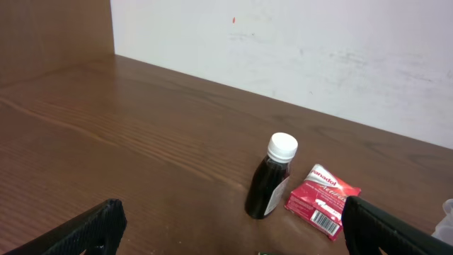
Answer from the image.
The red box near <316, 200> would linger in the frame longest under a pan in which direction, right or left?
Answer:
right
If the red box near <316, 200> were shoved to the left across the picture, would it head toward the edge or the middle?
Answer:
the middle
